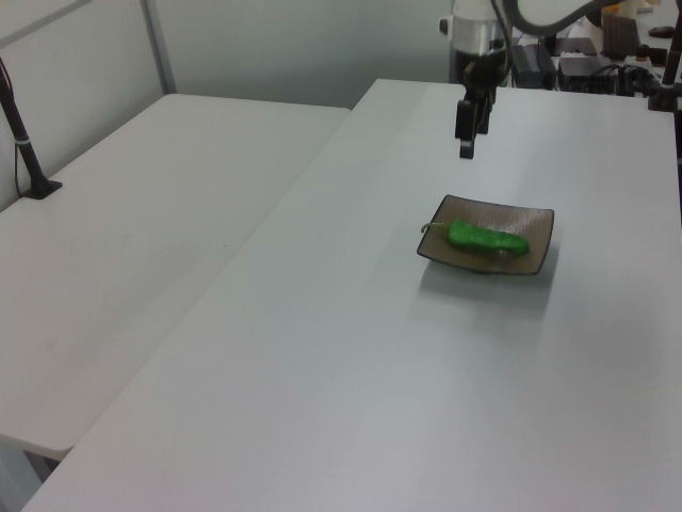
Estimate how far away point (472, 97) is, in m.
1.000
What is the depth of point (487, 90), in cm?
103.5
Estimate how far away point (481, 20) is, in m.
0.924
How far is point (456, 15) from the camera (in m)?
0.950
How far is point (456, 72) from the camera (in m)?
1.002
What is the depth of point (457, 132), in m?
1.003
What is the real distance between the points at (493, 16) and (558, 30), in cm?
11.8
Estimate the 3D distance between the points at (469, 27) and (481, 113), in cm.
13.7
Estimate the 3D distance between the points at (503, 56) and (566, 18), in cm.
16.3
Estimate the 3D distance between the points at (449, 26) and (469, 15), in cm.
7.0
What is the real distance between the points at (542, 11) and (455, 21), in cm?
17.3
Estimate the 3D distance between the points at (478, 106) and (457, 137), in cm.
5.8
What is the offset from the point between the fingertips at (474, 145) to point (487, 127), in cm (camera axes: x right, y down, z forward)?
2.6, -3.4, 1.9
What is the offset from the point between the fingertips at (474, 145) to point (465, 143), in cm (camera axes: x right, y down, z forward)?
-2.7, 0.6, -5.6
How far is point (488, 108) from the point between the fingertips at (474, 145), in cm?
6.4
